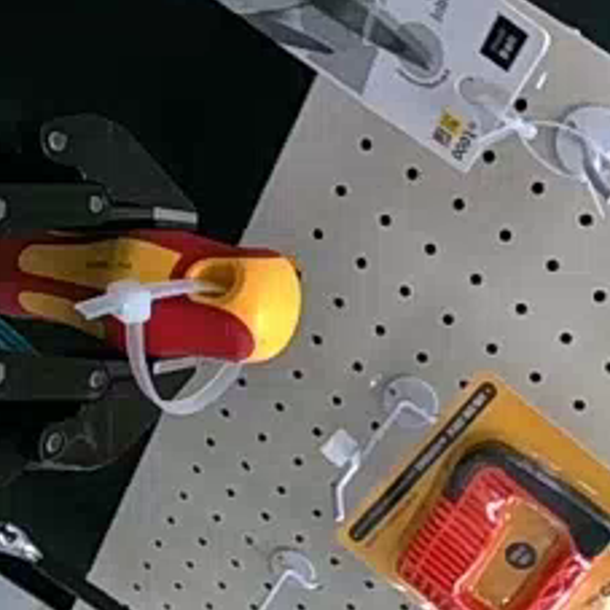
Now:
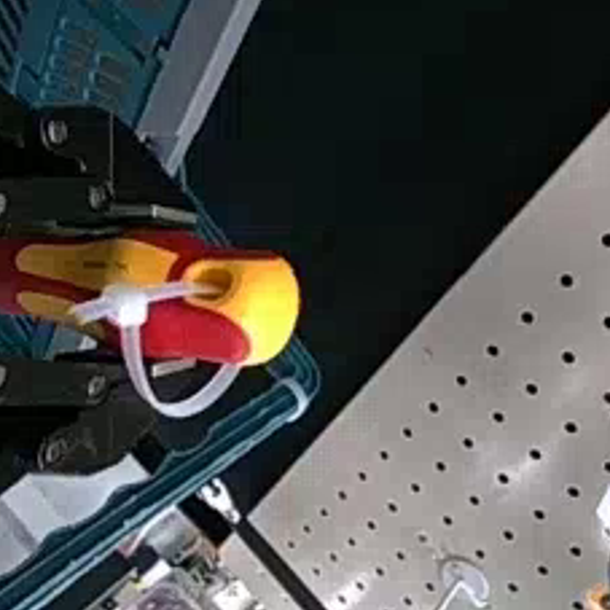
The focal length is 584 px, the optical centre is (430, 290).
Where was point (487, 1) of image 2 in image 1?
[181, 56]
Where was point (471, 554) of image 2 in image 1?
[292, 542]
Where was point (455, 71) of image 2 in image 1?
[171, 117]
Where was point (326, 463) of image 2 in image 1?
[148, 494]
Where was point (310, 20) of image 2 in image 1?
[41, 90]
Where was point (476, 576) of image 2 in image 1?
[301, 560]
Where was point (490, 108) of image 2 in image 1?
[206, 143]
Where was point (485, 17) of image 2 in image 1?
[182, 69]
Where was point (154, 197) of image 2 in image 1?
on the gripper
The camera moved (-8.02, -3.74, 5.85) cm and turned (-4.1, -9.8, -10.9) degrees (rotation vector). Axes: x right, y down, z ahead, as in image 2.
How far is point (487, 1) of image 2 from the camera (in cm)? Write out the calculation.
Same point in image 1: (181, 56)
Lens distortion: small
With the camera's turn undone = (181, 56) rotated by (4.1, 9.8, 10.9) degrees = (336, -14)
Parallax in x = 336 − 487 = -151 px
Pixels from centre = 336 − 430 = -94 px
Depth = (focal length × move right − pixels from centre × move ahead) / parallax = (584 × (-8.02) − (-94) × 5.85) / (-151) = (-4683.68 − (-549.9)) / (-151) = -4133.78 / (-151) = 27.4 cm
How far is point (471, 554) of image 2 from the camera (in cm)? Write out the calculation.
Same point in image 1: (292, 542)
Lens distortion: small
With the camera's turn undone = (292, 542) rotated by (4.1, 9.8, 10.9) degrees = (358, 468)
Parallax in x = 358 − 471 = -113 px
Pixels from centre = 358 − 430 = -72 px
Depth = (focal length × move right − pixels from centre × move ahead) / parallax = (584 × (-8.02) − (-72) × 5.85) / (-113) = (-4683.68 − (-421.2)) / (-113) = -4262.48 / (-113) = 37.7 cm
